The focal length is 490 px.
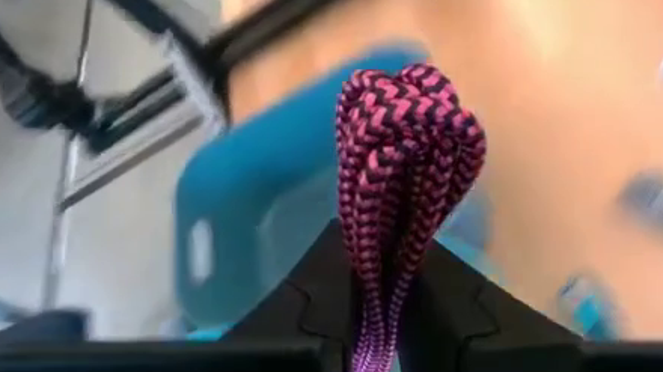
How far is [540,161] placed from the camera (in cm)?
42.0

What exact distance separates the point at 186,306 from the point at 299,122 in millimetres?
211

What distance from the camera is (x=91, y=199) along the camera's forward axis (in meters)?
2.37

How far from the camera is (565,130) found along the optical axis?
1.368ft

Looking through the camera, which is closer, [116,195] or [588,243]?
[588,243]

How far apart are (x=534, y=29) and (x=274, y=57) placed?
33.6cm

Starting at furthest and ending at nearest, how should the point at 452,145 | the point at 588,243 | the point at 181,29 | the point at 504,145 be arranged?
the point at 181,29
the point at 504,145
the point at 588,243
the point at 452,145

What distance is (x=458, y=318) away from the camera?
0.07 m

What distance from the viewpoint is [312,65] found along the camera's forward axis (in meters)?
0.61

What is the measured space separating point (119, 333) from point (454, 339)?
2.10 m

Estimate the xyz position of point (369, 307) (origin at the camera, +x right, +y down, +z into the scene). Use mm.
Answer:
(6, 20, 84)

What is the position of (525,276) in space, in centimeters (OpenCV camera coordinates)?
(15.4, 7.1, 39.4)

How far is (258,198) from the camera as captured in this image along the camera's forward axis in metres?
0.55

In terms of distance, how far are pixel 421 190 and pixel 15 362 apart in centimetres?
5.3

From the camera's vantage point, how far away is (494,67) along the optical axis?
0.47 meters

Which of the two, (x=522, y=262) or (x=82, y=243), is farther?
(x=82, y=243)

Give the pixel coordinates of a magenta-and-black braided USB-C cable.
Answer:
(406, 137)

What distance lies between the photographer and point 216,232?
0.48 metres
